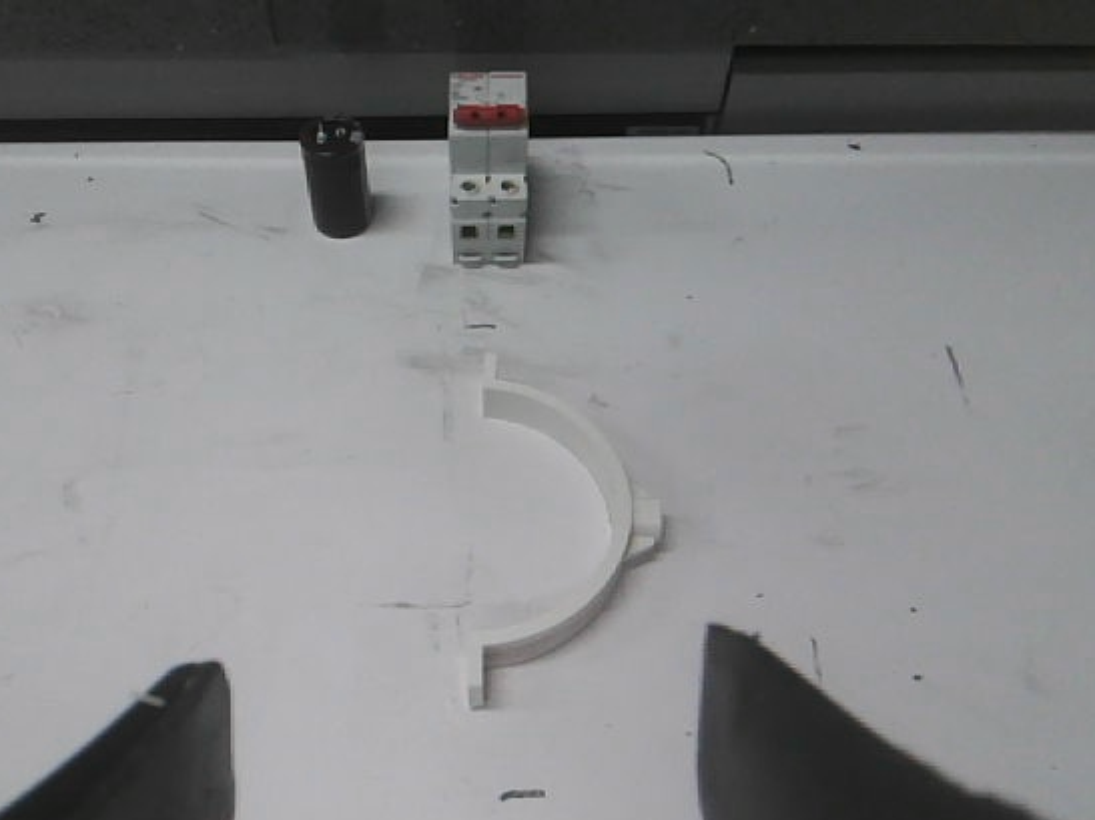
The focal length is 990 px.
[INFO] the dark cylinder grasp width (centimeters): 3
[INFO] the dark cylinder span (centimeters): 6
[INFO] the white breaker max extent (centimeters): 8
[INFO] the dark cylinder at (331, 141) ↔ the white breaker at (488, 101) distance (centimeters): 7
[INFO] the white breaker_width (centimeters): 3
